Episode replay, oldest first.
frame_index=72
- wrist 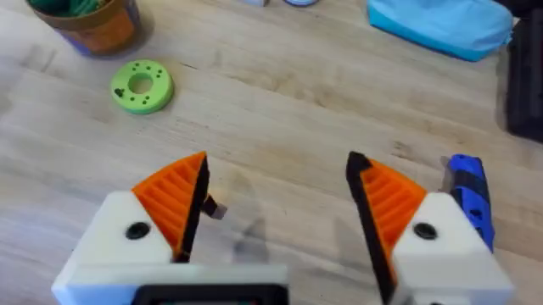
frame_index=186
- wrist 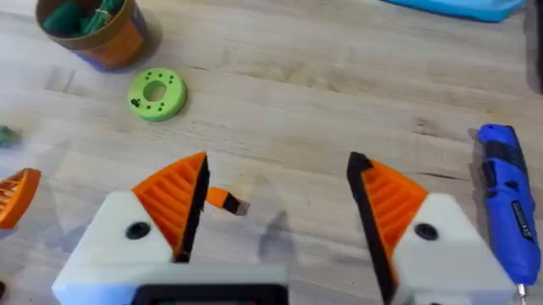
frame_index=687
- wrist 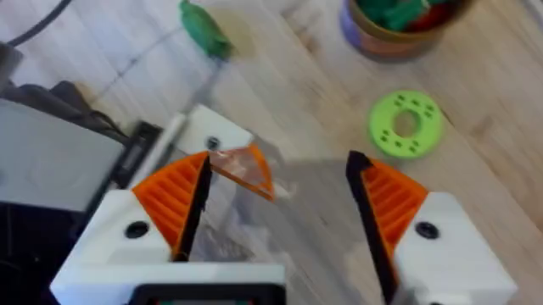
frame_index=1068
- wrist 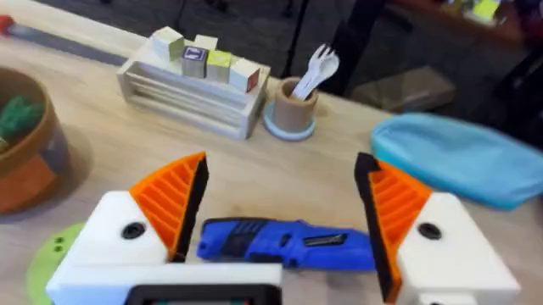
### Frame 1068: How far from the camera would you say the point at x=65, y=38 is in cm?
48.8cm.

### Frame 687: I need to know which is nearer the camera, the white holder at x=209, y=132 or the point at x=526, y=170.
The white holder at x=209, y=132.

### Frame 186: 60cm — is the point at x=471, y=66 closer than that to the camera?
Yep.

